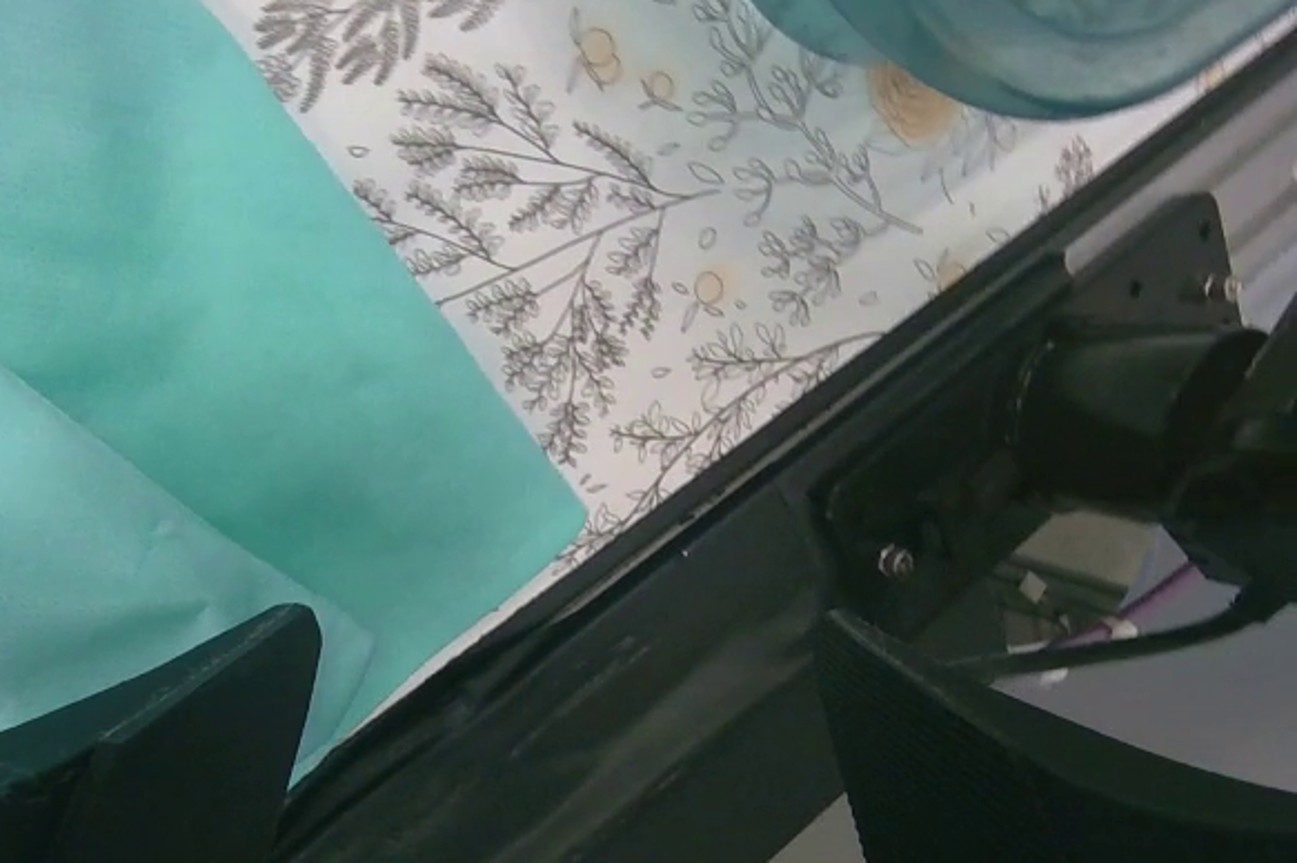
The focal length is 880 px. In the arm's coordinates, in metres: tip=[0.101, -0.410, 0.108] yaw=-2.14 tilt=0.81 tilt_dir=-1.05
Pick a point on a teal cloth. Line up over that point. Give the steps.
Teal cloth: at (98, 192)
Going straight down, the gripper lands at: (417, 534)
Gap right in the picture ≈ -0.068 m
Gap up in the picture ≈ 0.080 m
Picture right, in the arm's axes = (cos(yaw), sin(yaw)) = (cos(-2.14), sin(-2.14)) = (-0.539, -0.842)
Picture up, in the arm's axes = (-sin(yaw), cos(yaw)) = (0.842, -0.539)
Move = gap right × picture right + gap up × picture up = -0.068 × (-0.539, -0.842) + 0.080 × (0.842, -0.539) = (0.104, 0.014) m
Target = tip + move = (0.101, -0.410) + (0.104, 0.014) = (0.205, -0.396) m
Distance to move = √(0.104² + 0.014²) = 0.105 m
Lined up already (within 0.02 m)? 0.105 ≥ 0.02, so no
